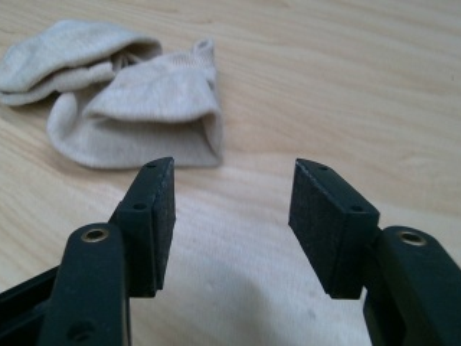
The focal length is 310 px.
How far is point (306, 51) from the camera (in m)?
0.236
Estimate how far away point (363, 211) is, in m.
0.072
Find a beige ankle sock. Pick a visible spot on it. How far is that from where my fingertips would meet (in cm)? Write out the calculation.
Where the fingertips would meet: pixel (233, 191), depth: about 11.2 cm
Beige ankle sock: pixel (149, 118), depth: about 15.1 cm
Ahead = object depth - fingertip depth = 15.1 - 11.2 = 3.9 cm
Right of the fingertips: about -3.7 cm
Down from the fingertips: about -3.2 cm
Straight-line distance = sqrt(ahead^2 + right^2 + down^2) = sqrt(3.9^2 + (-3.7)^2 + (-3.2)^2) = 6.3 cm
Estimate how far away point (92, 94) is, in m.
0.177
